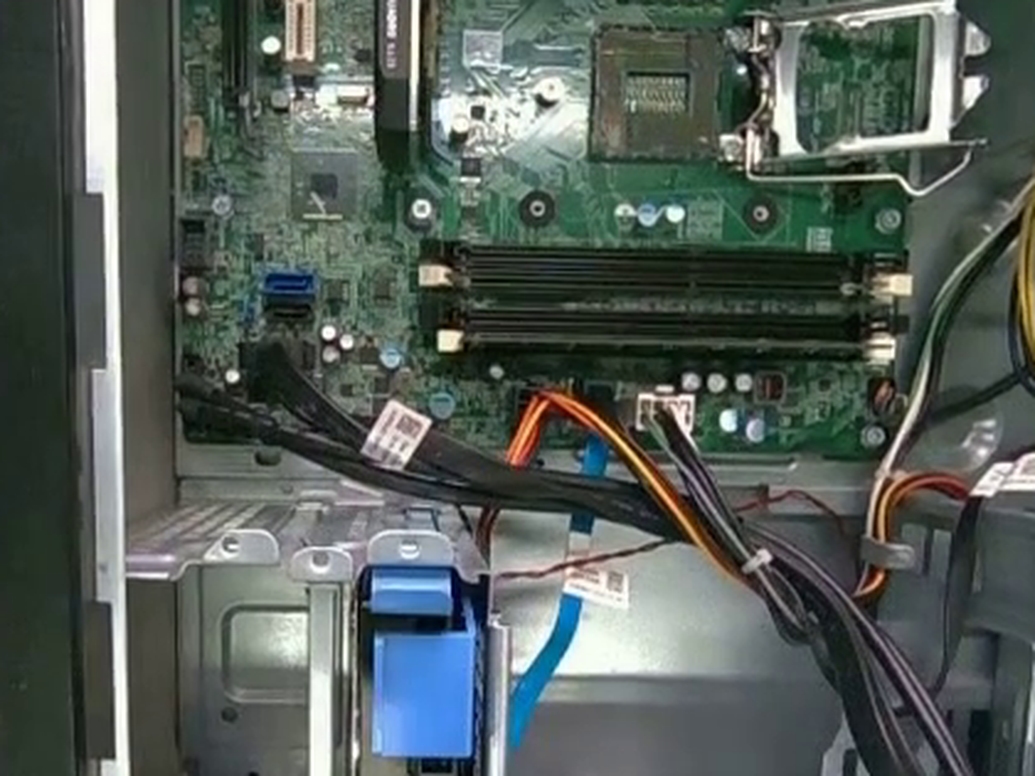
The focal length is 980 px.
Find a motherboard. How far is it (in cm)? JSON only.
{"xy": [464, 183], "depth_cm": 32.7}
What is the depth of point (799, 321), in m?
0.326
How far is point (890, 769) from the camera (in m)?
0.246
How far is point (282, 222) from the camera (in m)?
0.328
